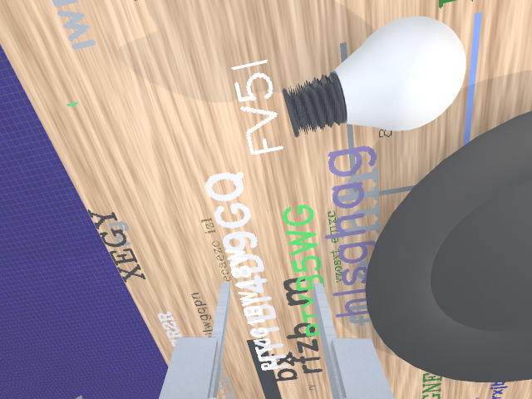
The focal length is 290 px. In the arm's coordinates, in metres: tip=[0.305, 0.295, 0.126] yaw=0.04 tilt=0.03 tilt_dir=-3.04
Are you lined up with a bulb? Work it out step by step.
Bulb: pixel (386, 80)
Spot straight below the gripper: (272, 215)
Gap right in the image: about 0.045 m
Gap up in the image: about 0.090 m
Image right, in the arm's axes = (cos(yaw), sin(yaw)) = (cos(0.04), sin(0.04)) = (0.999, 0.040)
Image up, in the arm's axes = (-sin(yaw), cos(yaw)) = (-0.040, 0.999)
Move = gap right * image right + gap up * image up = 0.045 * (0.999, 0.040) + 0.090 * (-0.040, 0.999) = (0.041, 0.092) m
Goal = tip + move = (0.305, 0.295) + (0.041, 0.092) = (0.346, 0.387) m
Distance to move = sqrt(0.041^2 + 0.092^2) = 0.101 m
Lined up (within 0.02 m)? 0.101 >= 0.02, so no
